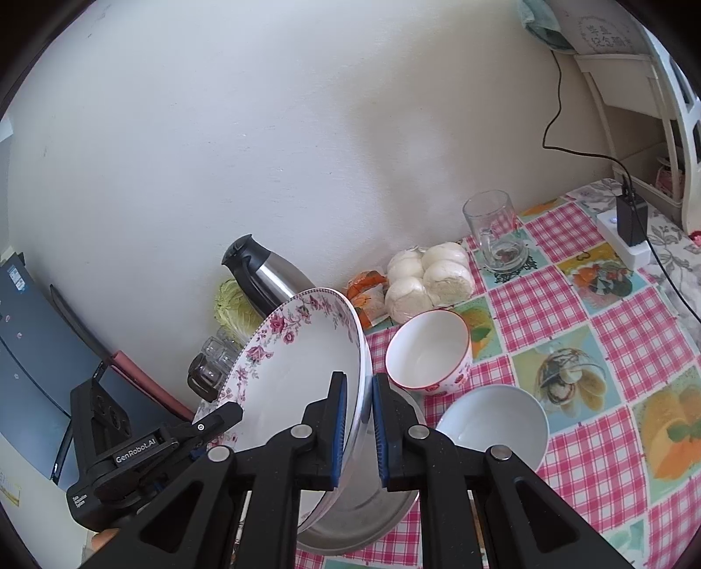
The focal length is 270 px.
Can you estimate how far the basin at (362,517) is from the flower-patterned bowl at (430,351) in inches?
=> 9.4 inches
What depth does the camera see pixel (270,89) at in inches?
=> 15.1 inches
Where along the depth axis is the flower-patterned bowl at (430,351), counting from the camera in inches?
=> 14.6 inches
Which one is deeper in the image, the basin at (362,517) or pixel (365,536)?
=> the basin at (362,517)
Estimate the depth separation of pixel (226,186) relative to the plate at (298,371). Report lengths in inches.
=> 12.8 inches
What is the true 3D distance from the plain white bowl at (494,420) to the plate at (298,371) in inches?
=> 7.9 inches
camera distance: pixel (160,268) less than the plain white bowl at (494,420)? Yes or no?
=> no
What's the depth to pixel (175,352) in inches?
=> 40.7 inches
